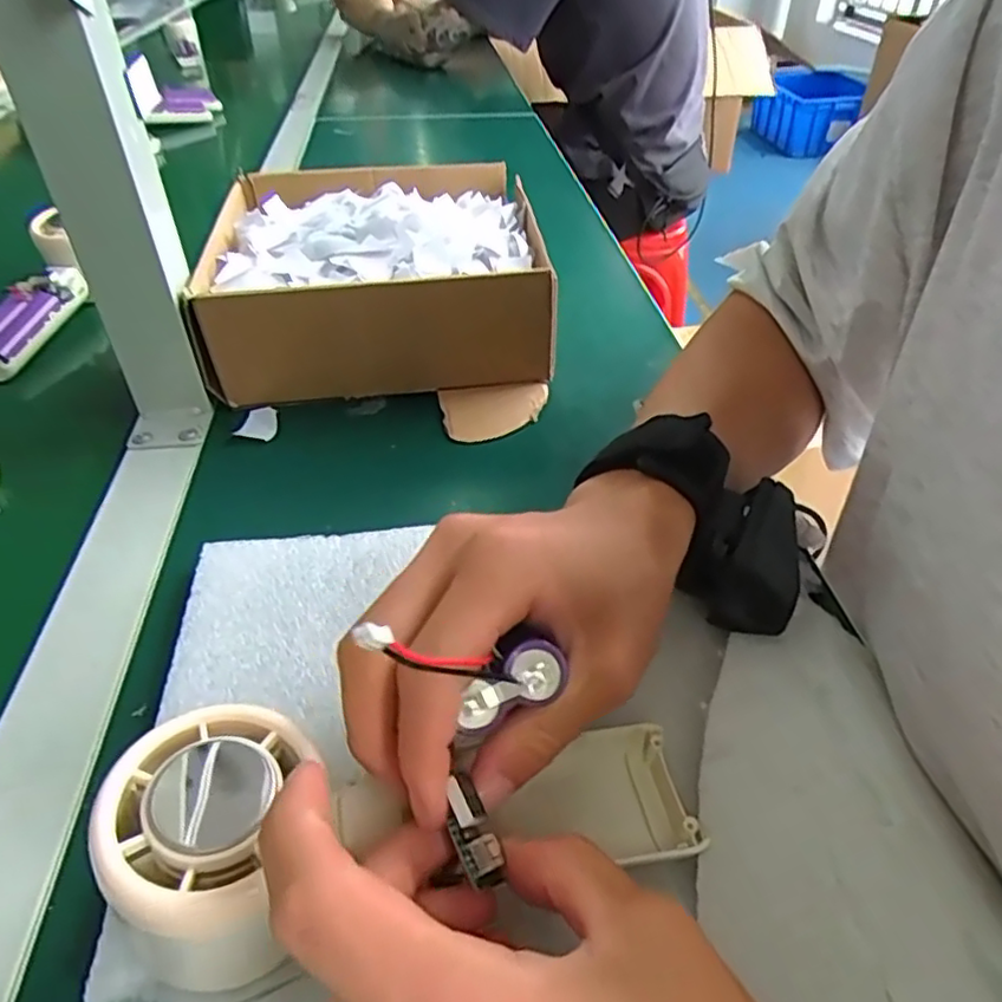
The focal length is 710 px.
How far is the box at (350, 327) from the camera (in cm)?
46.9
